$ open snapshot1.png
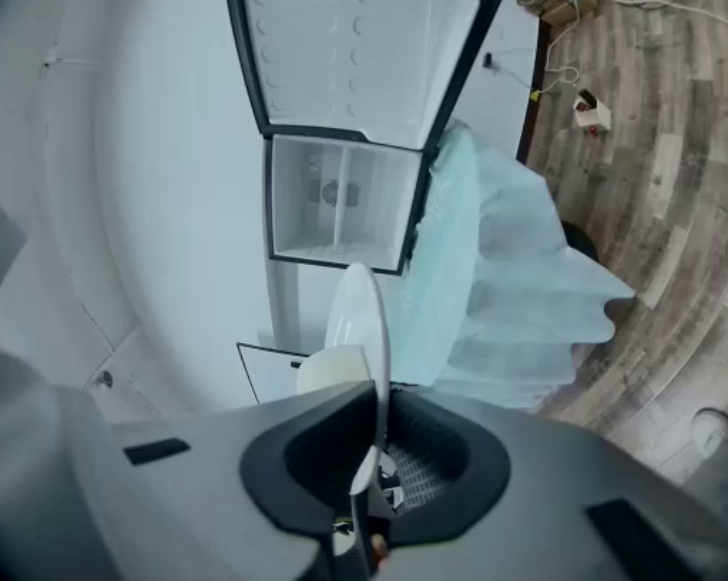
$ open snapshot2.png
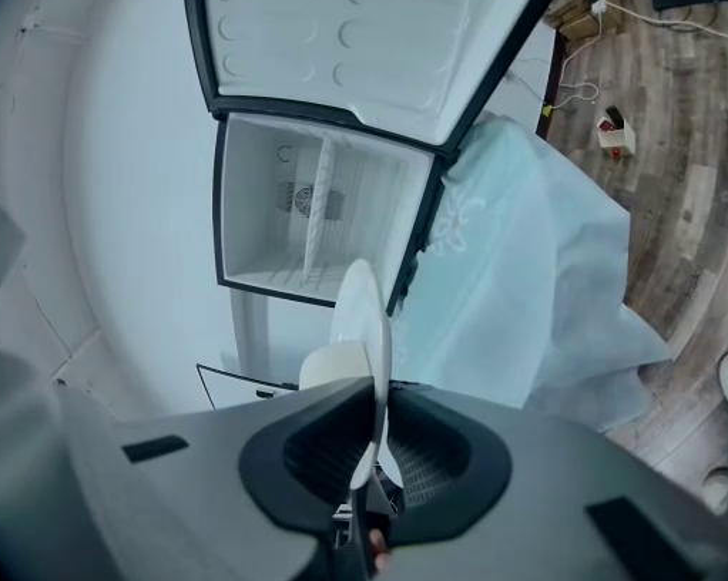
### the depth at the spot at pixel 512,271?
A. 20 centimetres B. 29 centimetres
A.

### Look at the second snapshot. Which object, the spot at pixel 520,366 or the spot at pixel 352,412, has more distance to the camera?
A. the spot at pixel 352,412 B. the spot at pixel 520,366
B.

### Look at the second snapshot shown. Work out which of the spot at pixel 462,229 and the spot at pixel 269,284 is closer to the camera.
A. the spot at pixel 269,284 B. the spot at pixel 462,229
B.

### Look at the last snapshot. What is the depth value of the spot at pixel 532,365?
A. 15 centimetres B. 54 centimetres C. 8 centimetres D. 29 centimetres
A.

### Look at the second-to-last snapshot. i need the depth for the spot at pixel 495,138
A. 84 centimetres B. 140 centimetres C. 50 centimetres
A.

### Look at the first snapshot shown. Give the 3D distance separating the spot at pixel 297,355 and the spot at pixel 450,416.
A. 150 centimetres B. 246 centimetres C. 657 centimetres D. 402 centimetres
A.

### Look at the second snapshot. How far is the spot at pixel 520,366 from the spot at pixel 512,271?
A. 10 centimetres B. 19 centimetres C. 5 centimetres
A.

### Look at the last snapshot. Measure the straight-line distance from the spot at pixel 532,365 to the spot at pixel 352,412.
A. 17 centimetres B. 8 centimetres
A.

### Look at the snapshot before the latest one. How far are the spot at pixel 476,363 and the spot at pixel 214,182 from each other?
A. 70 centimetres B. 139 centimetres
B.

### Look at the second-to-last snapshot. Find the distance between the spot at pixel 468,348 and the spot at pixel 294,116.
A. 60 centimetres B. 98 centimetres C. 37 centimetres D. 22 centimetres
A.

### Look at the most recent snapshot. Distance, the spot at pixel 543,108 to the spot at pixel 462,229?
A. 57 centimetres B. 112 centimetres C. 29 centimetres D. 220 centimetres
B.

